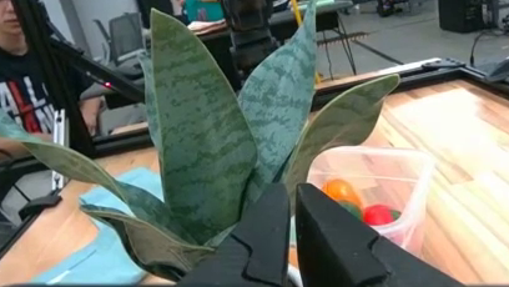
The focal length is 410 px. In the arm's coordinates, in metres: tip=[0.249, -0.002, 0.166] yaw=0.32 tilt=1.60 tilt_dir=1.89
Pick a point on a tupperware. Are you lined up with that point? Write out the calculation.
Tupperware: pixel (374, 192)
Spot straight below the gripper: below the picture
Offset right in the picture ≈ 0.071 m
Offset up in the picture ≈ 0.245 m
Picture right, in the arm's axes = (cos(yaw), sin(yaw)) = (cos(0.32), sin(0.32)) = (0.949, 0.315)
Picture up, in the arm's axes = (-sin(yaw), cos(yaw)) = (-0.315, 0.949)
Move = offset right · picture right + offset up · picture up = 0.071 · (0.949, 0.315) + 0.245 · (-0.315, 0.949) = (-0.010, 0.255) m
Target = tip + move = (0.249, -0.002) + (-0.010, 0.255) = (0.239, 0.253) m
Distance to move = √((-0.010)² + 0.255²) = 0.255 m
Lined up (within 0.02 m)? 0.255 ≥ 0.02, so no
